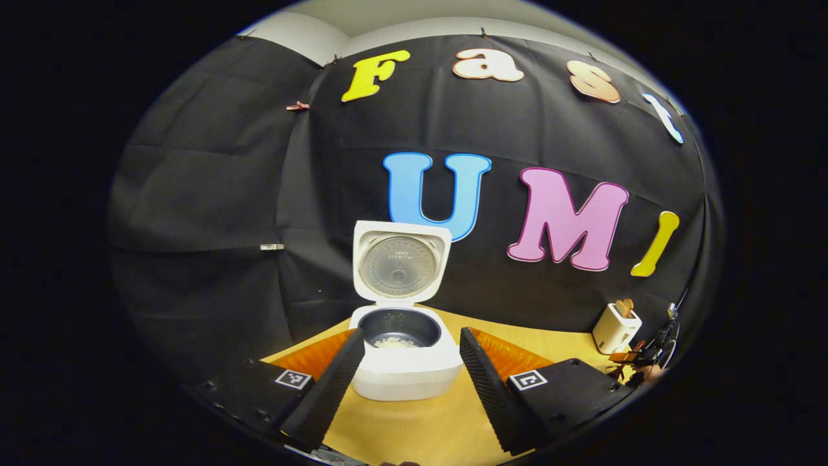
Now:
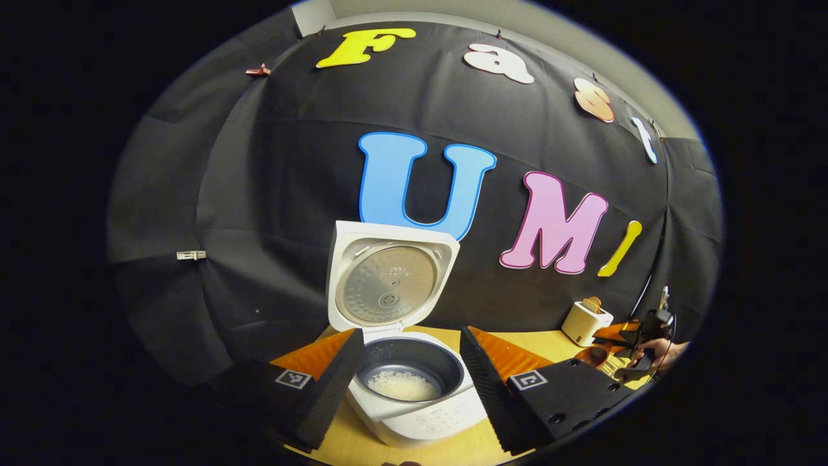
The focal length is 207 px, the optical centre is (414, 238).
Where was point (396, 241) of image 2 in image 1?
[396, 233]
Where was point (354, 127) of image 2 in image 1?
[378, 151]
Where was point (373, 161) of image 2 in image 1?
[395, 176]
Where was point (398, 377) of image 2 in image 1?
[402, 343]
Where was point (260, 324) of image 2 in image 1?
[319, 301]
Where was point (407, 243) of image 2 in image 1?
[405, 235]
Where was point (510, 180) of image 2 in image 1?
[509, 178]
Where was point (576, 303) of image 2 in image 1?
[609, 304]
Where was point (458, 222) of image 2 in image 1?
[463, 219]
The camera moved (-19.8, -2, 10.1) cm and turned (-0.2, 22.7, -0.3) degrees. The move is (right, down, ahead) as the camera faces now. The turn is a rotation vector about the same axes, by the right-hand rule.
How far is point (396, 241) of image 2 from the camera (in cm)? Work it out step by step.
Same point in image 1: (396, 233)
Lens distortion: small
Without the rotation = (396, 233) rotated by (0.2, -22.7, 0.3) degrees = (305, 231)
Shift in x = 305 - 396 = -91 px
Pixels from centre = 305 - 414 = -109 px
Depth = (focal length * move right - pixels from centre * move ahead) / shift = (207 * (-19.8) - (-109) * 10.1) / (-91) = (-4098.6 - (-1100.9)) / (-91) = -2997.7 / (-91) = 32.9 cm
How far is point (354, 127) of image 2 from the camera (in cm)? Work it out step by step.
Same point in image 1: (378, 151)
Lens distortion: too large to triangulate
Depth ~ 42.6 cm
